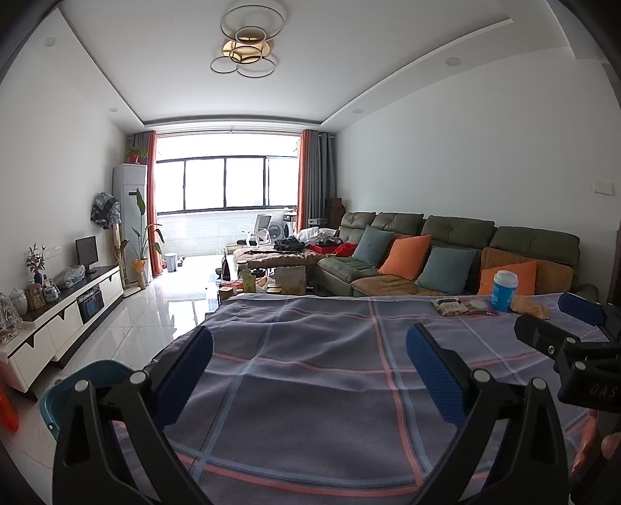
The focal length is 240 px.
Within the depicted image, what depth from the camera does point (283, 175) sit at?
508.5 cm

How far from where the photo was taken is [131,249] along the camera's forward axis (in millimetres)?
2542

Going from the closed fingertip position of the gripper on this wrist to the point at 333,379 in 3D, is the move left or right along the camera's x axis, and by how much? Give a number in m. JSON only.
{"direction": "right", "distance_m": 0.025}

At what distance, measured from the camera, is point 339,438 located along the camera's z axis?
0.159 meters

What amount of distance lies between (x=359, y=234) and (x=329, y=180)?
1.609 m

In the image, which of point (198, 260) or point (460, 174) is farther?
point (198, 260)

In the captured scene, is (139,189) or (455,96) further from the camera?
(139,189)

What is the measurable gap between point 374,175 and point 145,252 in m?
3.347

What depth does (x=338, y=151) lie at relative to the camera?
150.30 inches

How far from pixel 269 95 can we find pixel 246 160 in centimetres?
244.6

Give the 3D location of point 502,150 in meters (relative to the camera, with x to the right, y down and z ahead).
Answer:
(1.485, -0.840, 1.263)

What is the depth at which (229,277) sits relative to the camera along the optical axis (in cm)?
166.8

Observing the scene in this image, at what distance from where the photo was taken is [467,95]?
1.430 metres

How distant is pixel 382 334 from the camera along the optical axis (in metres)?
0.333

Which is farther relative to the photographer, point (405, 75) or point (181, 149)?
point (181, 149)

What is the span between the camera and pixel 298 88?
2.351 metres

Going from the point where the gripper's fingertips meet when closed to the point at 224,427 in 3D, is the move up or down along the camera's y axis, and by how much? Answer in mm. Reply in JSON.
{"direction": "down", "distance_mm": 113}

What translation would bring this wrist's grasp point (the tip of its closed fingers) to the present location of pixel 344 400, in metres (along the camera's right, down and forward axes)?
(0.033, 0.104, 0.074)

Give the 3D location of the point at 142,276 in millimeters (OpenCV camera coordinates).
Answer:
(-2244, 239, 2596)

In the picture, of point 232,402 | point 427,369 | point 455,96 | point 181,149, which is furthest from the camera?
point 181,149

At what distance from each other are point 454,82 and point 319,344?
8.387ft

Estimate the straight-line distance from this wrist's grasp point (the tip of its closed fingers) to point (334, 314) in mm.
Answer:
277

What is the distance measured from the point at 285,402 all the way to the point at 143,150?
12.932ft

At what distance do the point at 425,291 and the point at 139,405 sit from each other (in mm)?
1654

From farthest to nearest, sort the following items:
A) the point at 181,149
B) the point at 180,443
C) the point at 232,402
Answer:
the point at 181,149, the point at 232,402, the point at 180,443

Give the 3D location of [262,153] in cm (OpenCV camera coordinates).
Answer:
(-104.8, -227.3, 473.5)

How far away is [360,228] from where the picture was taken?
2.816 m
